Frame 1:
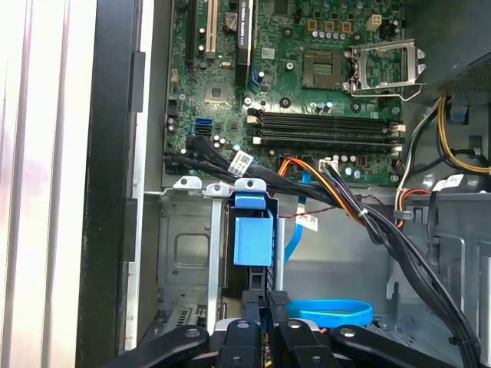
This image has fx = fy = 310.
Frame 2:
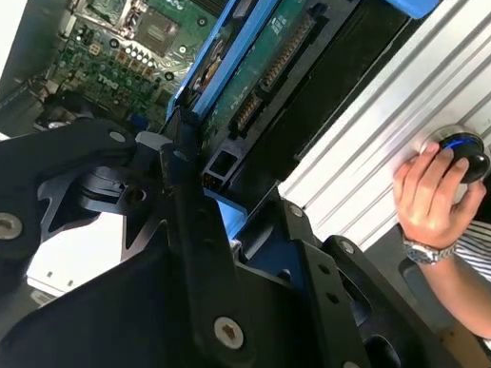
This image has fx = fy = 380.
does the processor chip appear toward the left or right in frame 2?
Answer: left
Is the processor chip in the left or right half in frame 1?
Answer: right
